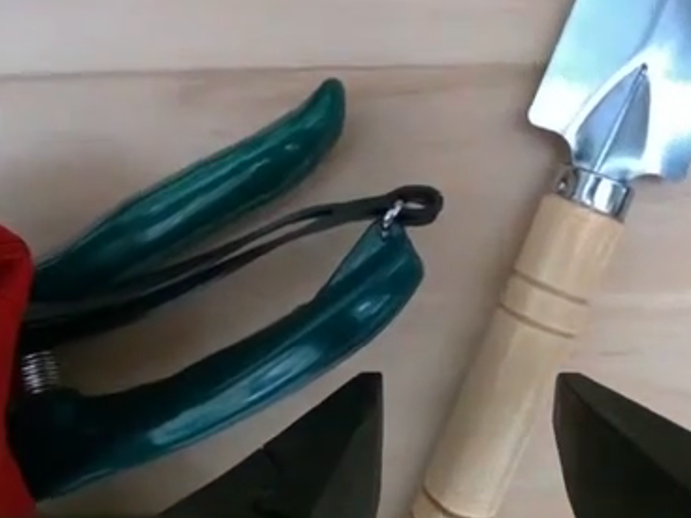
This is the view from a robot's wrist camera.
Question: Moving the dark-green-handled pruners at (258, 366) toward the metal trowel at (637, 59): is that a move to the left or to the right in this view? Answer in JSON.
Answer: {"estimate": "right"}

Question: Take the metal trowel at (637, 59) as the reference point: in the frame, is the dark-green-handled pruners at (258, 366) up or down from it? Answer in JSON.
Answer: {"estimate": "down"}

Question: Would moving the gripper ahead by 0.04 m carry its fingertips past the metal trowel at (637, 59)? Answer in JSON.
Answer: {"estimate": true}

